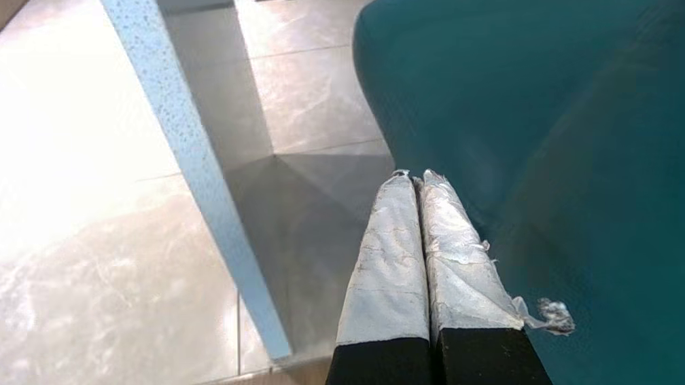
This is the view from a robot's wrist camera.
z offset pixel x=185, y=215 from pixel x=143, y=320 = 22.3 cm
pixel x=54, y=136 distance from viewpoint = 147.8 cm
pixel x=54, y=136 ↔ pixel x=25, y=370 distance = 85.2 cm
pixel x=172, y=231 compared to pixel x=186, y=122, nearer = Pixel x=186, y=122
range to pixel x=25, y=370 = 87.8 cm
